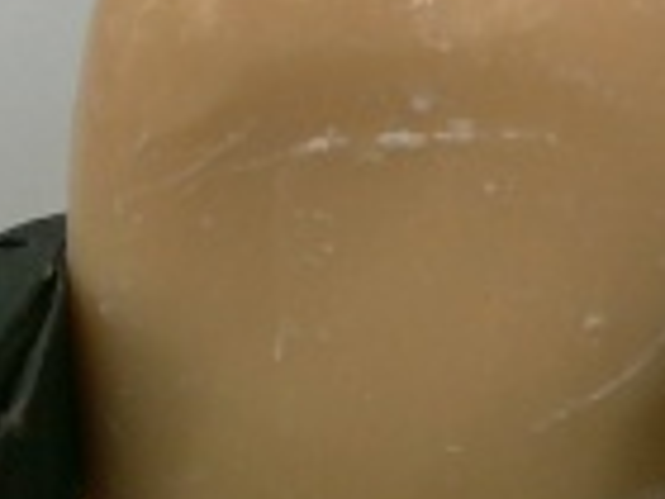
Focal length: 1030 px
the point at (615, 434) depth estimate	8.1 centimetres.
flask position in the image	No flask in view.
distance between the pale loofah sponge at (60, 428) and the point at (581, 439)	No pale loofah sponge visible.
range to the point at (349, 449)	7.8 centimetres.
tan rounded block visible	True.
